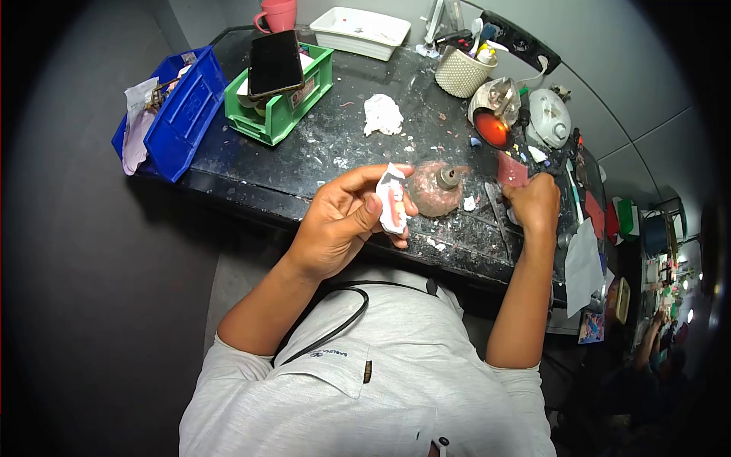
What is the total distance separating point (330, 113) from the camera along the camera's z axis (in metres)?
0.34

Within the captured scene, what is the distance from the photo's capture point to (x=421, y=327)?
0.969 ft

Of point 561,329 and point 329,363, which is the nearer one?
point 329,363

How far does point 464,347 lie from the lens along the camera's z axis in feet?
0.96

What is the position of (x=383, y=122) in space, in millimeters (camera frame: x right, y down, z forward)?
(35, -188, 337)

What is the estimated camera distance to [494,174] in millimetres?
357

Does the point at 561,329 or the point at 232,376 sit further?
the point at 561,329

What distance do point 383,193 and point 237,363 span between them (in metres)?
0.28

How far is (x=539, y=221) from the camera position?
0.789 feet

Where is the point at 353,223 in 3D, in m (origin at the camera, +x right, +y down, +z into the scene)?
(-0.008, -0.016, 0.221)

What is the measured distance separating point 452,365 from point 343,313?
17.1cm

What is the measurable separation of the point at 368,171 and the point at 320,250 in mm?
87

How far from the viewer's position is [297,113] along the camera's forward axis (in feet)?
1.08

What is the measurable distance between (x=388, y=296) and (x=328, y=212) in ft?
0.53

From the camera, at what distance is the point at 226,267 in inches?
38.43

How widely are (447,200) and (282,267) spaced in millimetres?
218

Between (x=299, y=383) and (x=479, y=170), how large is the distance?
40.7cm

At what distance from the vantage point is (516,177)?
1.186 ft

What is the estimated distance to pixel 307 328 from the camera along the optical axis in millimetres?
336

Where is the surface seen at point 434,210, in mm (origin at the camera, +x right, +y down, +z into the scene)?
(97, -40, 297)
